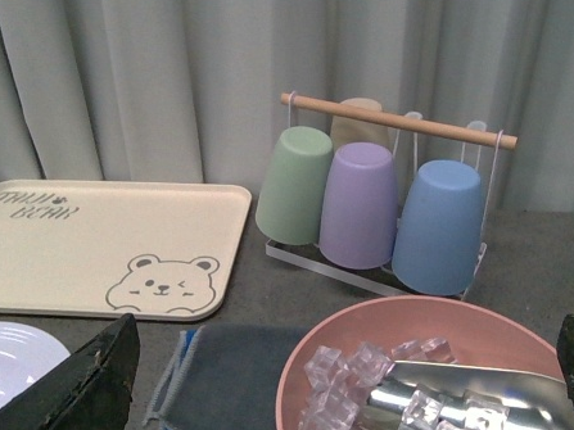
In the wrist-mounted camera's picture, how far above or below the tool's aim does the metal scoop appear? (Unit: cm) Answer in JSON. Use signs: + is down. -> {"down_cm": 18.5}
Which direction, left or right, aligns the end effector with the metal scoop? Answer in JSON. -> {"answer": "right"}
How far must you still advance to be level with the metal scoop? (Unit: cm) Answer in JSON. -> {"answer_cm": 12.4}
